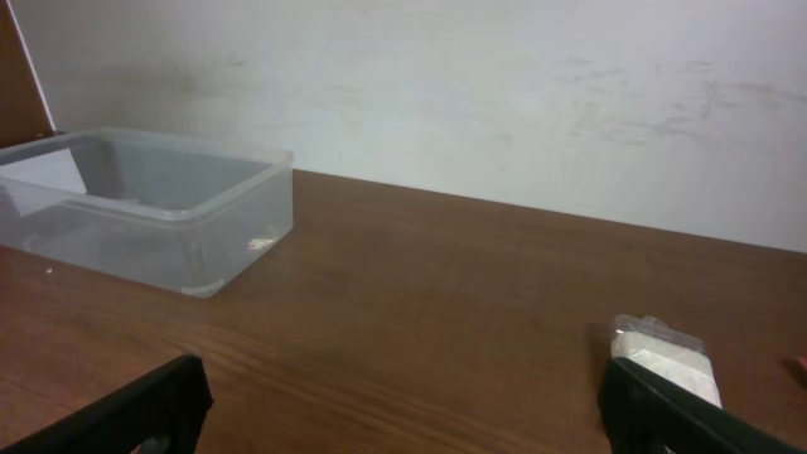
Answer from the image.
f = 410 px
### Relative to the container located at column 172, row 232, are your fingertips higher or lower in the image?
Lower.

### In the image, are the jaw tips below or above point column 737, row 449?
Above.

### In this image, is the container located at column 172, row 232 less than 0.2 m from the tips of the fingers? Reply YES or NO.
NO.

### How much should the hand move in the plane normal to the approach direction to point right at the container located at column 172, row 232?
0.203 m to the left and 0.084 m down.

